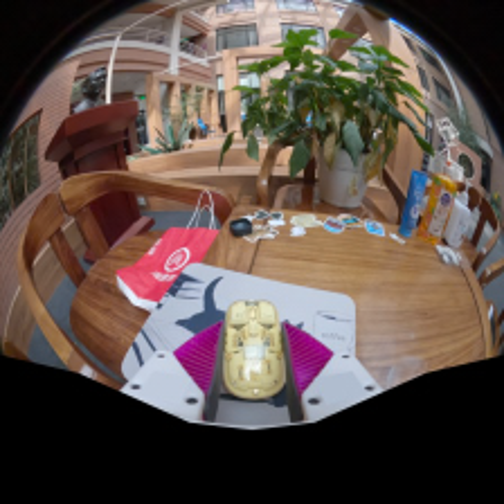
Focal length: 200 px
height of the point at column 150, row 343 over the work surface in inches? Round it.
approximately 0 inches
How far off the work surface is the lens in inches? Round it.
approximately 8 inches
